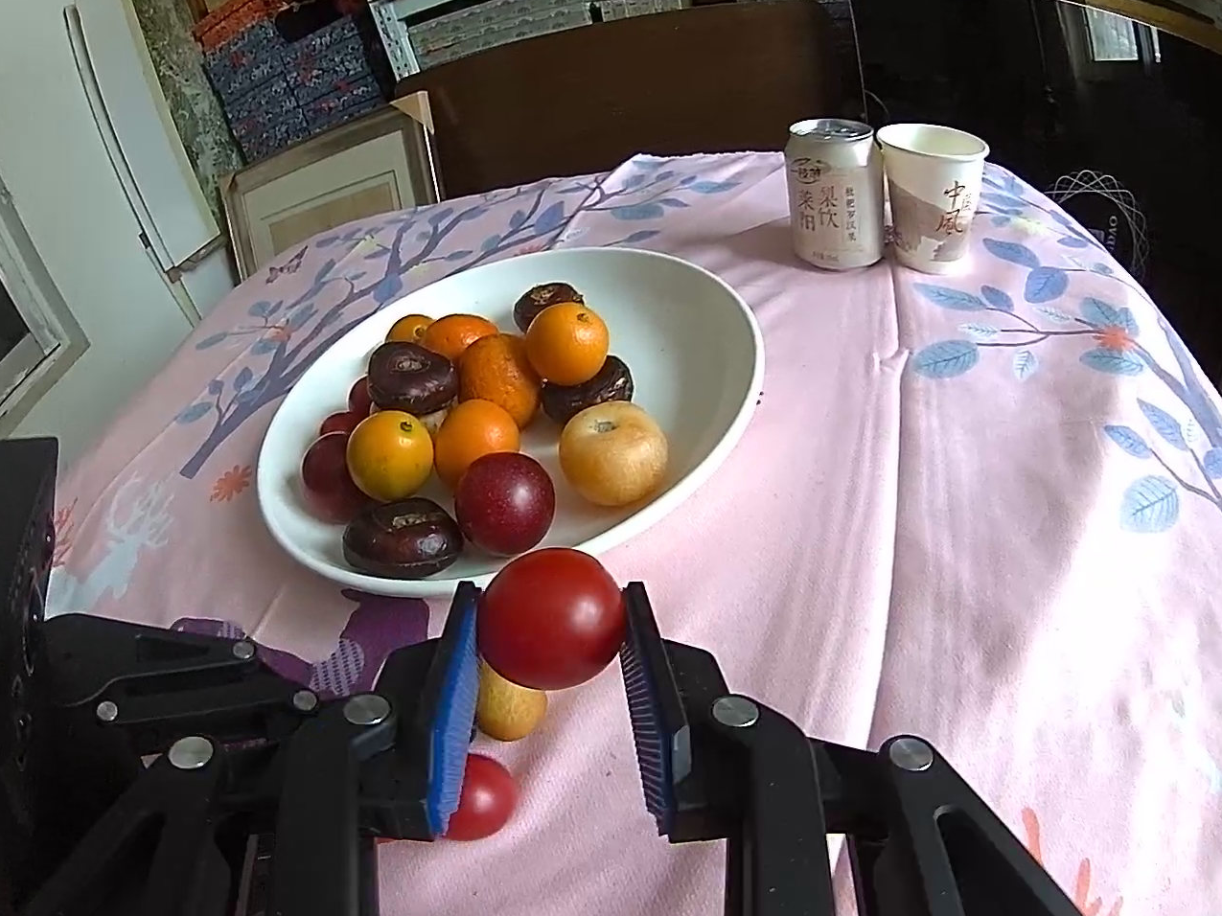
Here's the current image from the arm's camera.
Please tell me the depth of the paper cup at (934, 167) as seen from the camera. (Unit: inches) -> ~10.0 inches
In this image, which is closer: the small tan-brown round fruit at (610, 444) or the drink can at (834, 171)? -> the small tan-brown round fruit
Does the cherry tomato at (551, 612) surpass 0.5 inches in width? -> yes
The cherry tomato at (551, 612) or the red fruit at (503, 500), which one's closer? -> the cherry tomato
What is the distance between the cherry tomato at (551, 612) and the red fruit at (503, 500), measured point to point? (Unit: inches) -> ~4.2 inches
